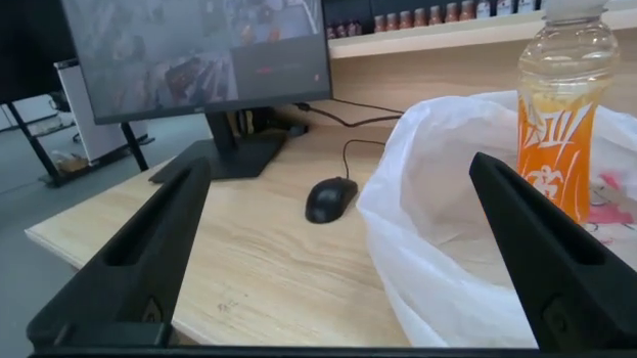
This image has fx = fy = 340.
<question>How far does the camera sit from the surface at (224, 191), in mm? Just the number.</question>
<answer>548</answer>
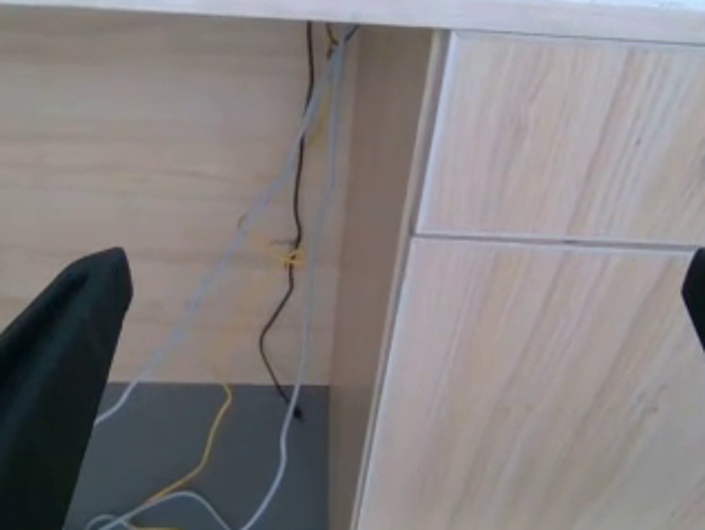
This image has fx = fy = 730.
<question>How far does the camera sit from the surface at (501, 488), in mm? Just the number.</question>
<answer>668</answer>
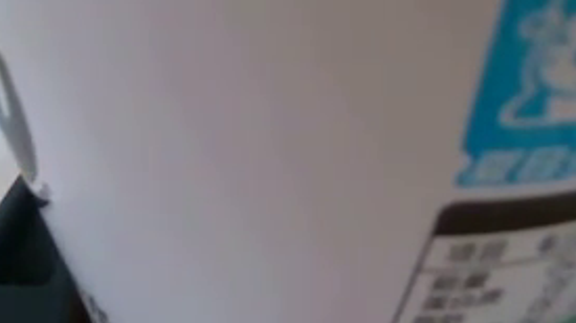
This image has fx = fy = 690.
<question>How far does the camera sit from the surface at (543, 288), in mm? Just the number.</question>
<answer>63</answer>
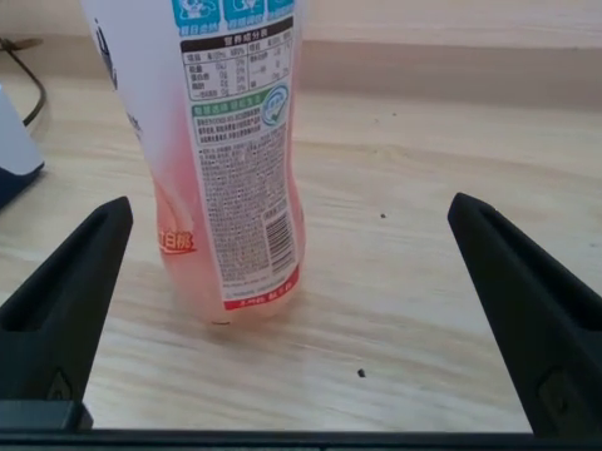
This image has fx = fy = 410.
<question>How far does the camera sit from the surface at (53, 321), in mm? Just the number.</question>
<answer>74</answer>
